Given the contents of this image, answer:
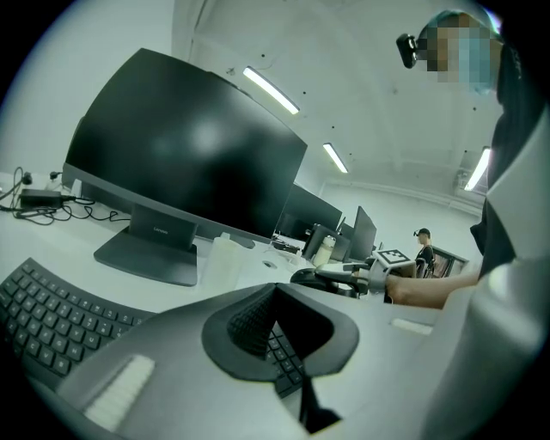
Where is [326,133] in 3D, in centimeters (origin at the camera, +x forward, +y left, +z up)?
(291.5, -135.7, 226.1)

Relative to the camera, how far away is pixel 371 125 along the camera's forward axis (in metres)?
2.07

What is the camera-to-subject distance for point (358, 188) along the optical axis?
384.9 cm

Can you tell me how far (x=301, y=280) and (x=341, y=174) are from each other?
16.324 ft

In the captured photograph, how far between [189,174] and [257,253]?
0.46 metres

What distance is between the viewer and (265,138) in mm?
285

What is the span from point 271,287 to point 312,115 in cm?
361.3

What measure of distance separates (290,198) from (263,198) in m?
0.64

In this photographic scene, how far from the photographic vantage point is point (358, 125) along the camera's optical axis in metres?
2.27

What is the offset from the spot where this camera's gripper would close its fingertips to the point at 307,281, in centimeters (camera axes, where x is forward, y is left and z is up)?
(15.0, -6.3, -8.1)

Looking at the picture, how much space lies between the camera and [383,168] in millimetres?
3033

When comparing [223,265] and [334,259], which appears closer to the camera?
[223,265]

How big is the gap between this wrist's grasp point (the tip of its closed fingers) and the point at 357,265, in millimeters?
182

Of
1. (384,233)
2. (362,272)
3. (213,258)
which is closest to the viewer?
(362,272)

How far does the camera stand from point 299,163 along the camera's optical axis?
1.164 feet

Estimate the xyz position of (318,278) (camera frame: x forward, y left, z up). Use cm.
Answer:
(25.4, -9.3, -12.5)

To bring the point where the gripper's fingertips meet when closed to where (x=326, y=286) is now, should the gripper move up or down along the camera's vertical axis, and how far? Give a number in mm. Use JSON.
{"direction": "down", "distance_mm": 88}

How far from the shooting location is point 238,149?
10.17 inches

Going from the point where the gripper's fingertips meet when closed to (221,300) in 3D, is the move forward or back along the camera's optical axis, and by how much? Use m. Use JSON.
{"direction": "back", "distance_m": 0.039}

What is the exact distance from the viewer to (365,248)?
82.8cm

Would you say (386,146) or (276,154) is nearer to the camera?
(276,154)

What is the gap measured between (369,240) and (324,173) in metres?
4.29

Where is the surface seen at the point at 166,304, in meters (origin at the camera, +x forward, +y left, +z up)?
(0.146, 0.169, -0.134)

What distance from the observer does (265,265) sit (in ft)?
1.62

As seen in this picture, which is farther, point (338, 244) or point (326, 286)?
point (338, 244)

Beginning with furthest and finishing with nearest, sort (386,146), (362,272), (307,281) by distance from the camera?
1. (386,146)
2. (307,281)
3. (362,272)

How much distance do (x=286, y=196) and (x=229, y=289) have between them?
10.67 inches
